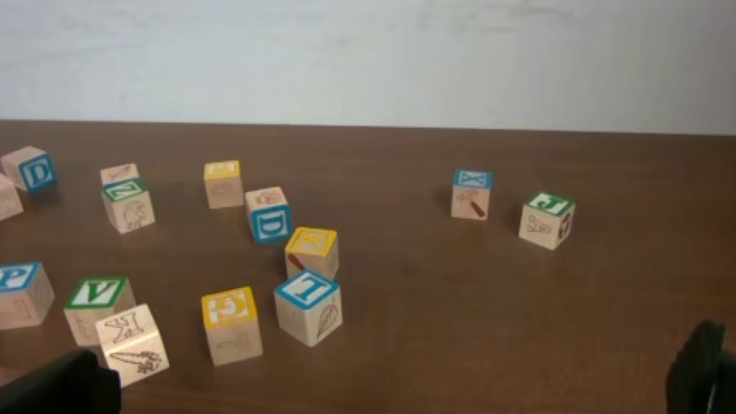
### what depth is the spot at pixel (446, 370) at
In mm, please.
317 millimeters

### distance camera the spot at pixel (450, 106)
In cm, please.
61.8 centimeters

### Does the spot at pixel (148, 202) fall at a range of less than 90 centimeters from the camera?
Yes

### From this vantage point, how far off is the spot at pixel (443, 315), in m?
0.357 meters

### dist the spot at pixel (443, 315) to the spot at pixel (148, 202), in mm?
266 millimeters

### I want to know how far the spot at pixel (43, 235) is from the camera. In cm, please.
44.9 centimeters

